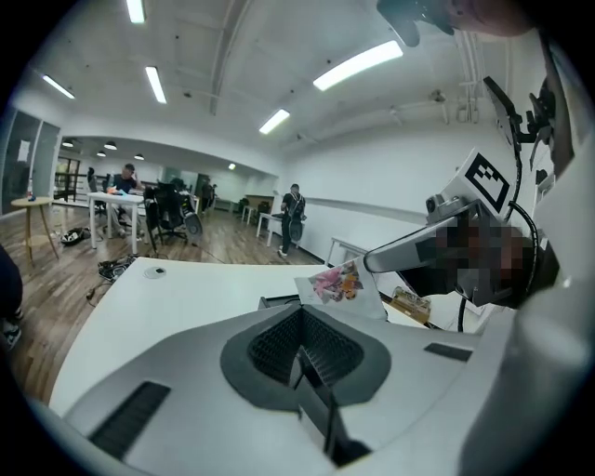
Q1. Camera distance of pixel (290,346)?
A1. ~0.3 ft

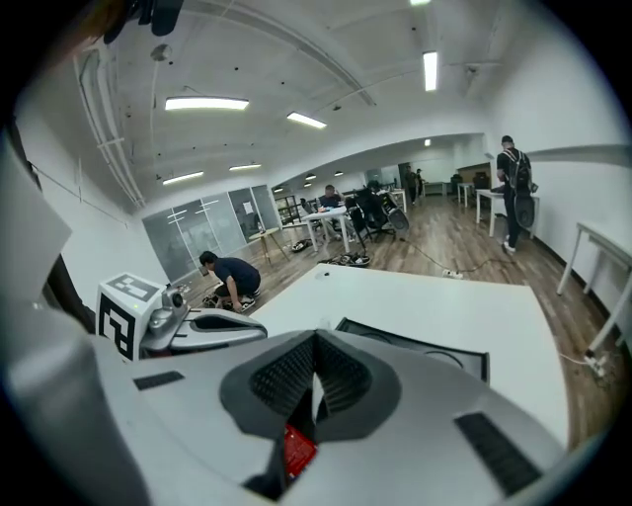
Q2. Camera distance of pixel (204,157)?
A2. ~11.1 ft

